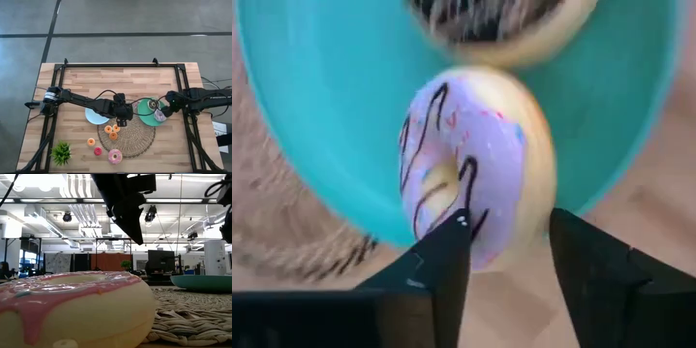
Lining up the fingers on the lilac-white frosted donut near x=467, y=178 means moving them 1.6 cm to the left and 2.0 cm up.
